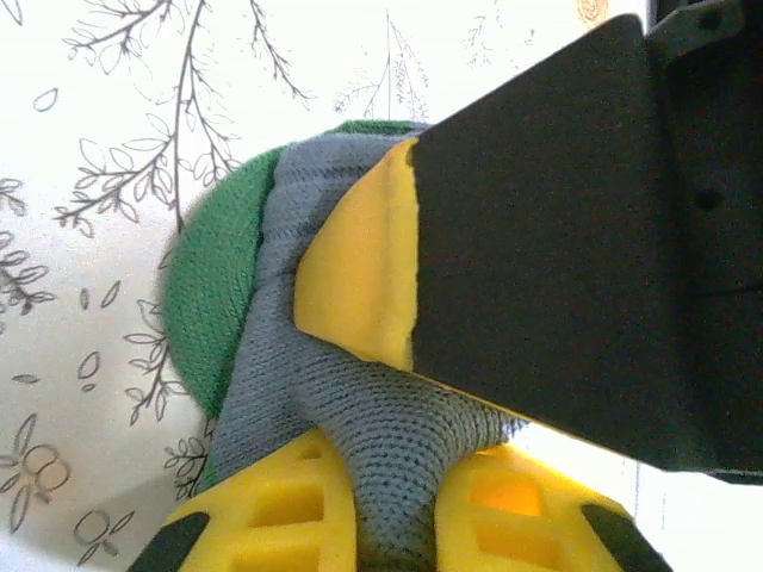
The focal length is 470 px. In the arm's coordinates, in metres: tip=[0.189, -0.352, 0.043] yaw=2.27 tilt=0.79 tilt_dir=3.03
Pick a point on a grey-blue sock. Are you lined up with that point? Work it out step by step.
Grey-blue sock: at (345, 393)
Spot straight below the gripper: (322, 427)
Error right in the picture ≈ -0.017 m, after correcting for the viewing angle (in raw pixels, the point is right of the landing spot)
Error up in the picture ≈ 0.016 m
Picture right, in the arm's axes = (cos(yaw), sin(yaw)) = (cos(2.27), sin(2.27)) = (-0.644, 0.765)
Picture up, in the arm's axes = (-sin(yaw), cos(yaw)) = (-0.765, -0.644)
Move = error right × picture right + error up × picture up = -0.017 × (-0.644, 0.765) + 0.016 × (-0.765, -0.644) = (-0.001, -0.023) m
Goal = tip + move = (0.189, -0.352) + (-0.001, -0.023) = (0.188, -0.375) m
Length of the move = √((-0.001)² + (-0.023)²) = 0.023 m
Lined up (within 0.02 m)? 0.023 ≥ 0.02, so no
